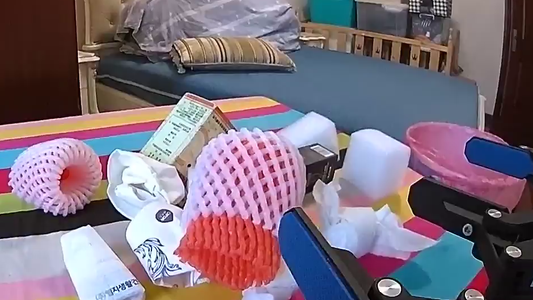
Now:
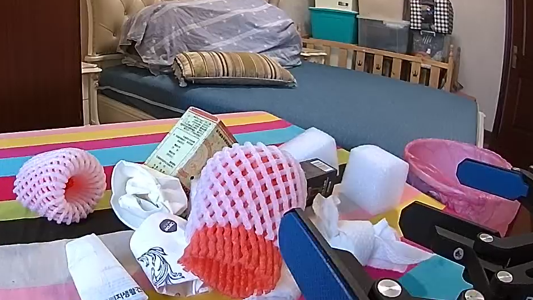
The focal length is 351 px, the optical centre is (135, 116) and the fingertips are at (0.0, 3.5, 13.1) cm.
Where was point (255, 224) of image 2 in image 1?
[252, 213]
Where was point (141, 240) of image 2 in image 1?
[137, 231]
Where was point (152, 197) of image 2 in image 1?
[149, 186]
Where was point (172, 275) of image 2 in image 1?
[168, 266]
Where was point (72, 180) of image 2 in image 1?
[67, 170]
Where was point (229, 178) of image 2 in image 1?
[225, 166]
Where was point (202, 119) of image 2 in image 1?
[197, 106]
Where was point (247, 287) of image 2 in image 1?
[246, 278]
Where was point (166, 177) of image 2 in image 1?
[162, 165]
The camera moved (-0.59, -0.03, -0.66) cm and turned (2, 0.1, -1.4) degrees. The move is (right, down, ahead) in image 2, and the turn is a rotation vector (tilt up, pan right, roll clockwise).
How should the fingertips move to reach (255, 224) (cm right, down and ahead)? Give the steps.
Match in image 1: (252, 213)
Lens distortion: too large to triangulate
Estimated depth ≈ 20.7 cm
Right of the camera ≈ 7.6 cm
Down from the camera ≈ 6.9 cm
From the fingertips = (right, down, depth) − fingertips = (7.6, 6.9, 20.7) − (0.0, 3.5, 13.1) = (7.6, 3.4, 7.6) cm
Between the fingers? no
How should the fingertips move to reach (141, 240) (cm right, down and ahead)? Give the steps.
Match in image 1: (137, 231)
Lens distortion: small
Without the rotation = (137, 231) rotated by (-2, -0.1, 1.4) degrees = (133, 245)
Shift in x = 133 − 141 = -8 px, too small to triangulate
Estimated depth ≈ 26.1 cm
Right of the camera ≈ 0.5 cm
Down from the camera ≈ 9.7 cm
From the fingertips = (right, down, depth) − fingertips = (0.5, 9.7, 26.1) − (0.0, 3.5, 13.1) = (0.5, 6.2, 13.0) cm
Between the fingers? no
